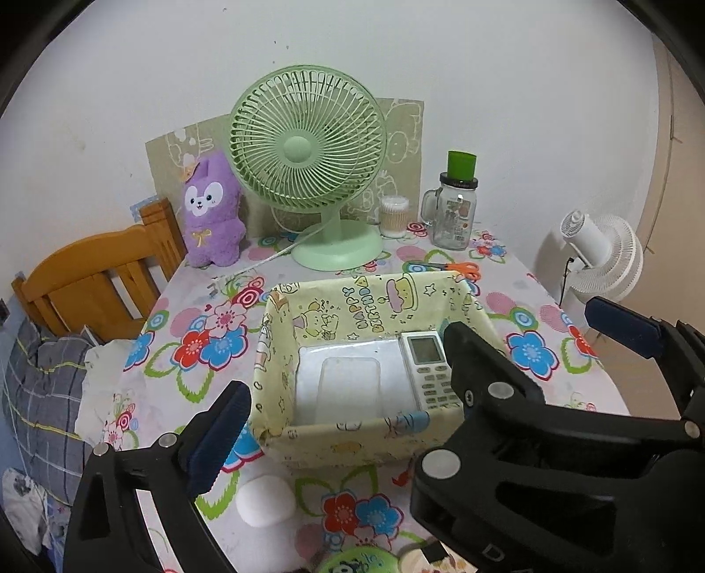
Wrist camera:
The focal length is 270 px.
From the camera, how far is the cotton-swab jar seen at column 393, row 216?
a: 101 centimeters b: 25 centimeters c: 204 centimeters d: 50 centimeters
d
ok so the white oval case seen at column 265, row 500 and the pale yellow cartoon-print box seen at column 282, row 353, which one is further away from the camera in this shot
a: the pale yellow cartoon-print box b: the white oval case
a
Can you estimate how wide the cotton-swab jar seen at column 393, row 216 actually is?
a: 10 centimeters b: 3 centimeters c: 6 centimeters
c
Guess how far the green fan seen at column 309, row 163 is from the lens.
a: 29 centimeters b: 48 centimeters
a
What's the camera's distance to the white remote control seen at column 425, row 368?
a: 26 centimeters b: 57 centimeters
a
The purple plush seen at column 214, row 216 — depth?
a: 5 centimeters b: 21 centimeters c: 43 centimeters d: 11 centimeters
c
